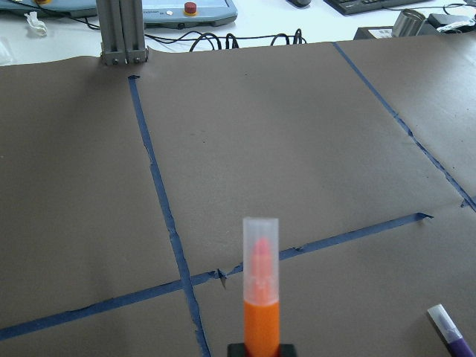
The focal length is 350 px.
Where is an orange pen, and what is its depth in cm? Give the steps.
Pixel: (260, 230)
Endpoints: (244, 287), (278, 287)
Span in pixels = 278 - 244 = 34 px
True span ≈ 1.5 cm
Distance from the camera = focal length × true span / span in pixels = 350 × 1.5 / 34 = 15.4 cm
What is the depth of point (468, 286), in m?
0.390
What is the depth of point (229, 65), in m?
0.594
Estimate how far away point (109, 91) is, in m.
0.512
